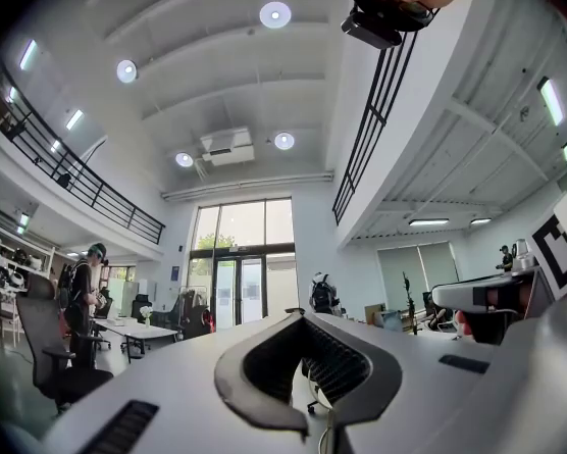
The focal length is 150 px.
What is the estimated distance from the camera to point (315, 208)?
15.712ft

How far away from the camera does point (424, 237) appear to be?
397.6 centimetres

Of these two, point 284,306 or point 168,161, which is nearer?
point 284,306

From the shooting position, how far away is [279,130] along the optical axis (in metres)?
4.46

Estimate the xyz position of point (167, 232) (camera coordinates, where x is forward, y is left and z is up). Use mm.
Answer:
(4863, 4109, -137)

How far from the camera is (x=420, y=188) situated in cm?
210.9

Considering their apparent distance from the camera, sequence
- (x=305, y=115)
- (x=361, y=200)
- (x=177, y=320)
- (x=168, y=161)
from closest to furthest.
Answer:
(x=361, y=200) < (x=177, y=320) < (x=305, y=115) < (x=168, y=161)

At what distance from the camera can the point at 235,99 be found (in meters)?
3.61

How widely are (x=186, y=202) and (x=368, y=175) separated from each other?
5908mm

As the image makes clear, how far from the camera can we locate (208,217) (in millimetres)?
5246

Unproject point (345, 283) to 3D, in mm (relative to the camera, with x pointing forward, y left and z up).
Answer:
(3776, -1651, -1519)

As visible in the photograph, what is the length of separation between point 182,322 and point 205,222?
3236 millimetres

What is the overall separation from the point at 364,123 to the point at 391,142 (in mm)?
928

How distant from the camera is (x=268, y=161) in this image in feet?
18.09

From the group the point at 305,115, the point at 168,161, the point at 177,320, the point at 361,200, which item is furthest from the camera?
the point at 168,161

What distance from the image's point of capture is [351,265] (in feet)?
12.94

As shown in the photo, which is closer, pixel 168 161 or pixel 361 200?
pixel 361 200

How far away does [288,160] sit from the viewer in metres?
5.47

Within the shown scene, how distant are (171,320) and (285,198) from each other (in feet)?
16.95

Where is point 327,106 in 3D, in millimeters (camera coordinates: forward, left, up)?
(3552, -1139, 3352)

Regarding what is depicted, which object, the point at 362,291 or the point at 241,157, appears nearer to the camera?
the point at 362,291

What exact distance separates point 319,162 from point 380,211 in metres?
3.60

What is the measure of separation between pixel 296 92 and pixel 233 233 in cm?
453.6
